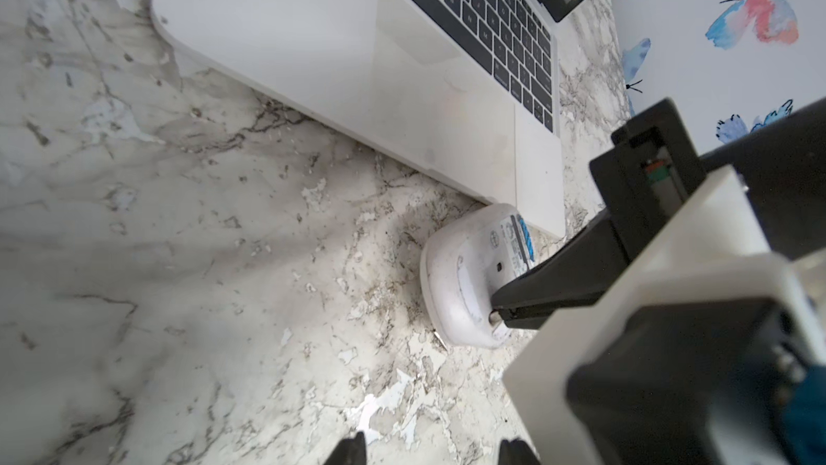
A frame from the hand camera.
As seen in the frame, should the laptop at 393,34 be carried up or down to reach the trackpad at 442,110?
[a] up
[b] down
Answer:
[b] down
Are the fingers to the right of the laptop at 393,34?
[a] Yes
[b] No
Answer:
[a] Yes
